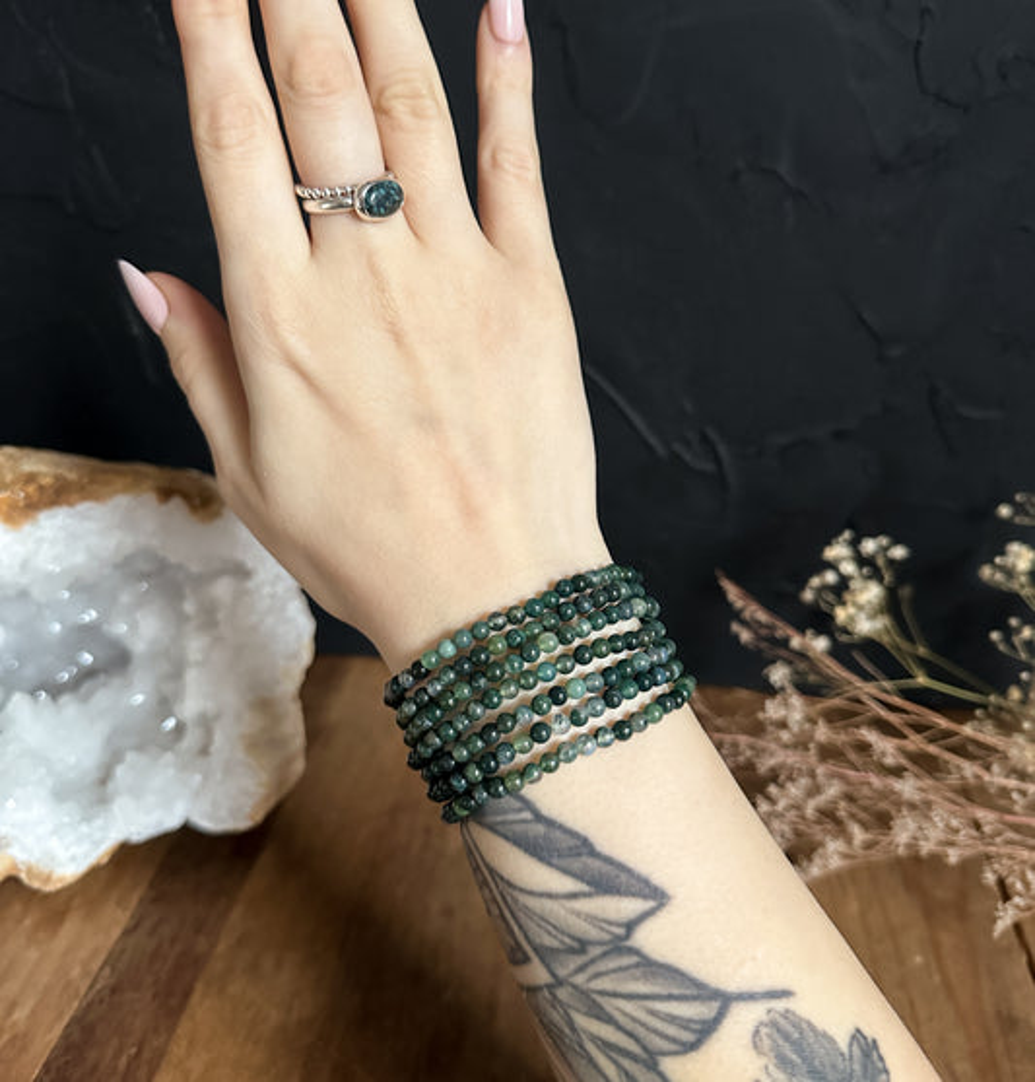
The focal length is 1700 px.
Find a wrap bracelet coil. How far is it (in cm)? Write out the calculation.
Location: (544, 684)
Opposite edges: (408, 754), (661, 622)
Apparent span = sqrt((661 - 408)^2 + (754 - 622)^2) = 285 px
Real span ≈ 6.0 cm
Depth = focal length * real span / apparent span = 1700 * 6.0 / 285 = 35.8 cm
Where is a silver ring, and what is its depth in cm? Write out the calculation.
Location: (356, 199)
Opposite edges: (300, 199), (404, 197)
Apparent span = sqrt((404 - 300)^2 + (199 - 197)^2) = 104 px
Real span ≈ 2.3 cm
Depth = focal length * real span / apparent span = 1700 * 2.3 / 104 = 37.6 cm
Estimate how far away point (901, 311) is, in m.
0.471
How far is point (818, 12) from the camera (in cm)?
42.8
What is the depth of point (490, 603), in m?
0.367
